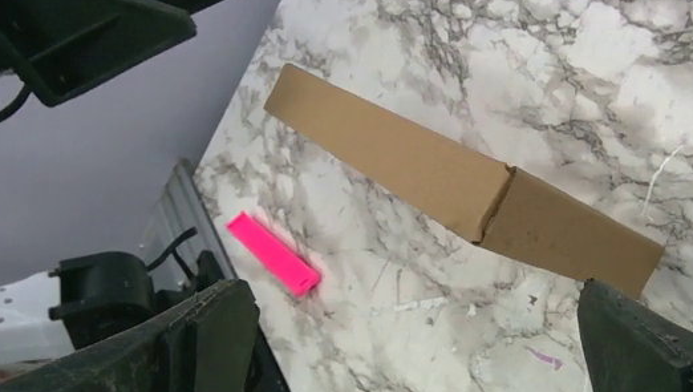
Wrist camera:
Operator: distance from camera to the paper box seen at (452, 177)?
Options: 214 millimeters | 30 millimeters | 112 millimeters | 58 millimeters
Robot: 214 millimeters
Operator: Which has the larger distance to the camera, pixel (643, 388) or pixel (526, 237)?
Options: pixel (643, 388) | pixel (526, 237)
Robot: pixel (526, 237)
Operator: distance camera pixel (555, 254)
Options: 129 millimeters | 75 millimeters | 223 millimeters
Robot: 223 millimeters
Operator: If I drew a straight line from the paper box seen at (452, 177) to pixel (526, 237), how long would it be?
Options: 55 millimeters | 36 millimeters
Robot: 36 millimeters
